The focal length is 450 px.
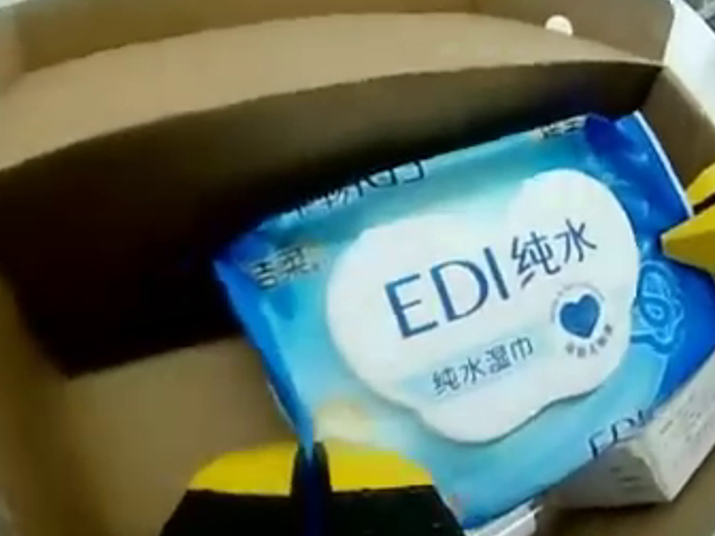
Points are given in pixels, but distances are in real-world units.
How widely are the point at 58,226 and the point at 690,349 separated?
0.689 ft

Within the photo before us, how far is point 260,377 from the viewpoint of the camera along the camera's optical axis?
15.6cm

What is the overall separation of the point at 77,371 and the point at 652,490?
201 mm

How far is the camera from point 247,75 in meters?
0.11

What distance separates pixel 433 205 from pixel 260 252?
0.179 ft

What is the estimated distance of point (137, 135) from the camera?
0.299 ft

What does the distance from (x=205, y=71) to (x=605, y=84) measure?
0.16m

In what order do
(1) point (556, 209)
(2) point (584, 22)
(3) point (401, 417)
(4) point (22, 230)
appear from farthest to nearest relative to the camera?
(2) point (584, 22), (1) point (556, 209), (3) point (401, 417), (4) point (22, 230)

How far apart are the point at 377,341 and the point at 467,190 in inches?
2.22

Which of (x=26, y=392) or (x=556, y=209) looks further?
(x=556, y=209)

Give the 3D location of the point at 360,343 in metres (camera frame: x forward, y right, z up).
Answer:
(0.124, 0.001, -0.021)

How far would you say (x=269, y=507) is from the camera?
78 mm

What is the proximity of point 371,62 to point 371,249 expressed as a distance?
0.181 ft

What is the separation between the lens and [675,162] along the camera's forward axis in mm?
181

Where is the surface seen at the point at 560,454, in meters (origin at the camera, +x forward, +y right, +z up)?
(0.125, 0.066, -0.060)

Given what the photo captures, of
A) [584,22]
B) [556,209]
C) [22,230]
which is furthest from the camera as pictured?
[584,22]

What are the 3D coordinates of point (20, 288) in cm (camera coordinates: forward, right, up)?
(10.5, -9.8, -0.7)

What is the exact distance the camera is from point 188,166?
106 millimetres

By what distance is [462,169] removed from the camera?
0.14 metres

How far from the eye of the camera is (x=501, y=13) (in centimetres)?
25.9

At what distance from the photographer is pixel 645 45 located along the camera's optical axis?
0.18 meters

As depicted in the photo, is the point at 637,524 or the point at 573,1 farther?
the point at 573,1

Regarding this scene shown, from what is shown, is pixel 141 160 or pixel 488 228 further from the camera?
pixel 488 228
